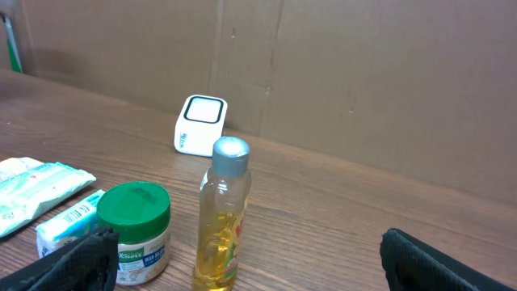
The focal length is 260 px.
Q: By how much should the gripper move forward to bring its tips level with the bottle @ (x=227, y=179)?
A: 11.3 centimetres
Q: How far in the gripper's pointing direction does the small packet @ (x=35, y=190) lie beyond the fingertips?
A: 20.0 centimetres
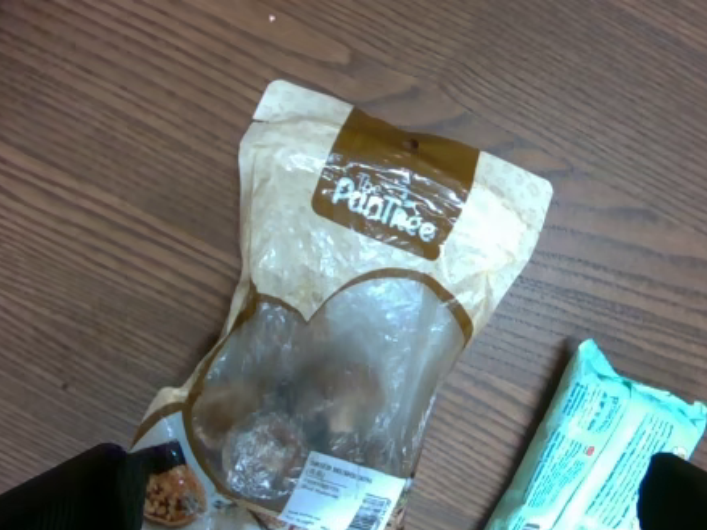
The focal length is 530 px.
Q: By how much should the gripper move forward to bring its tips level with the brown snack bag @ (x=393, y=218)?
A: 17.1 centimetres
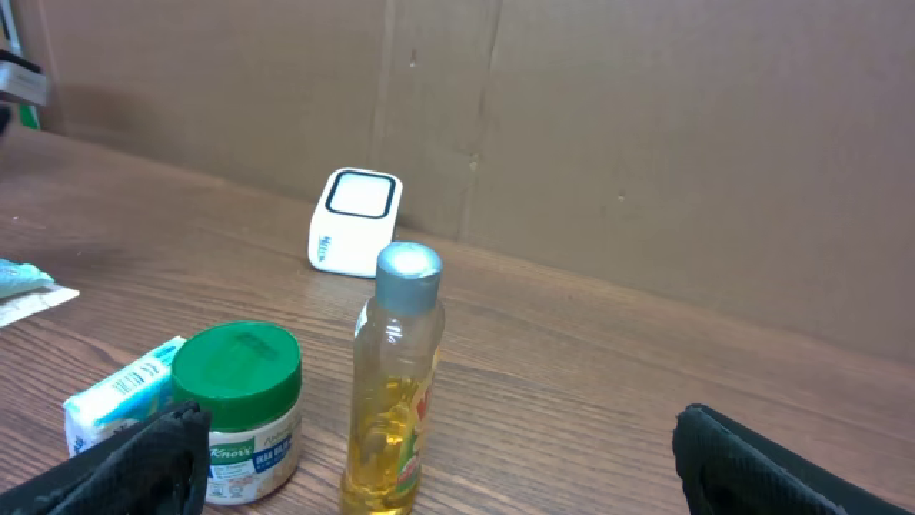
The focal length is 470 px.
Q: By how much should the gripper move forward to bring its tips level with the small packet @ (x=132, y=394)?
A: 13.0 centimetres
